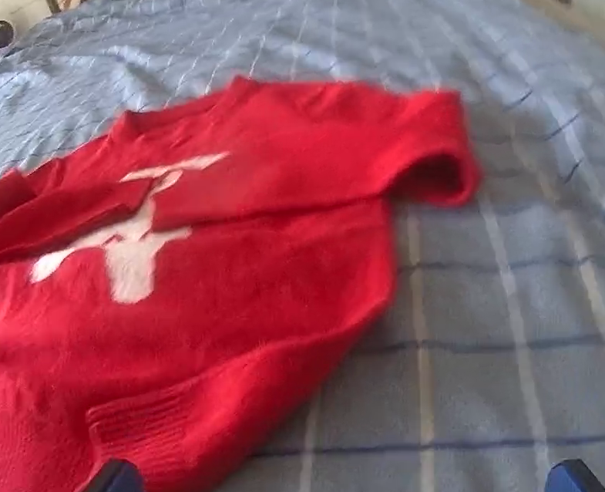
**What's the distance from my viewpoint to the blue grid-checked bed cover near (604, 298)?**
21.6 cm.

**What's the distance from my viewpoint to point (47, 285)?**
29.1 cm.

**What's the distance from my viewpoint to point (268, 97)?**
44.1 cm.

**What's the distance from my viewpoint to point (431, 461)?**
17.5 cm.

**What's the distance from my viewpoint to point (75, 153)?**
48.3 cm.

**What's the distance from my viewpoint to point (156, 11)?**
111.0 cm.

